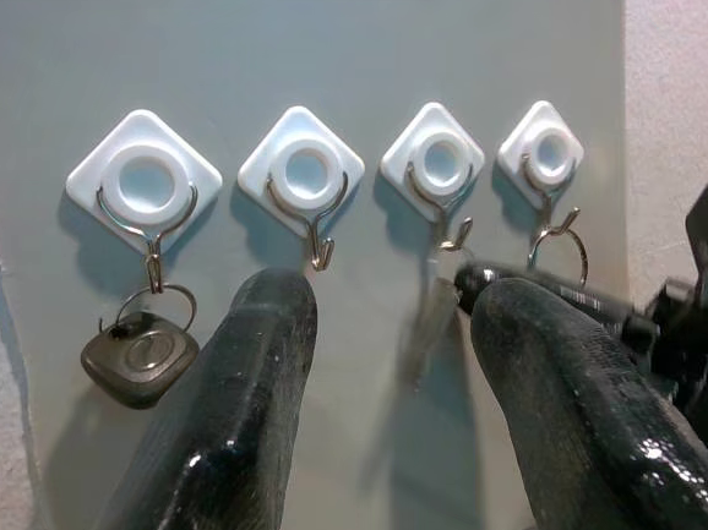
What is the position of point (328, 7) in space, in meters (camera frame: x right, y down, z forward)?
(-0.010, -0.101, 0.194)

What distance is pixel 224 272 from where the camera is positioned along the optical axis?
0.186 metres

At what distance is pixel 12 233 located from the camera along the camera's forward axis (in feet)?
0.525

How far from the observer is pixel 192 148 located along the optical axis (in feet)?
0.585

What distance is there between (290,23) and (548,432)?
17.3cm

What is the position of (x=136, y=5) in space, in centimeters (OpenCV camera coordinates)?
(-7.3, -8.8, 16.7)

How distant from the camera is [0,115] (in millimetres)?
154

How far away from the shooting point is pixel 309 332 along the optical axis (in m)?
0.097

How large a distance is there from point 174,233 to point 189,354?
0.043m

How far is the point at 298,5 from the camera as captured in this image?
190mm

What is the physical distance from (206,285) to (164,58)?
3.19 inches

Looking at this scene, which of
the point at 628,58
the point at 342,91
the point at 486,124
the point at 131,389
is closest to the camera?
the point at 131,389

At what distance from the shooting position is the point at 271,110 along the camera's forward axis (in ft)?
0.619

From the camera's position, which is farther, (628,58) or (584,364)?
(628,58)

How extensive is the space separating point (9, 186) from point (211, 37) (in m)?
0.083

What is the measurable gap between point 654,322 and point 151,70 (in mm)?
194

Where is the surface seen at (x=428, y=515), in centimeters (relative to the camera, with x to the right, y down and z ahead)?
(3.4, 11.4, 22.8)

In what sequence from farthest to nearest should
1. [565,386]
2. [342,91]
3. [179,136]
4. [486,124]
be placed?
[486,124]
[342,91]
[179,136]
[565,386]

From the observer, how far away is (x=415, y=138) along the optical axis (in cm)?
21.1

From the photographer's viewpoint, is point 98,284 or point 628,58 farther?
point 628,58

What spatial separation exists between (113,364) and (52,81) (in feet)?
0.302

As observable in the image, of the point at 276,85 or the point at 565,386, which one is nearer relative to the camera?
the point at 565,386

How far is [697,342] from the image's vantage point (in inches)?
6.41
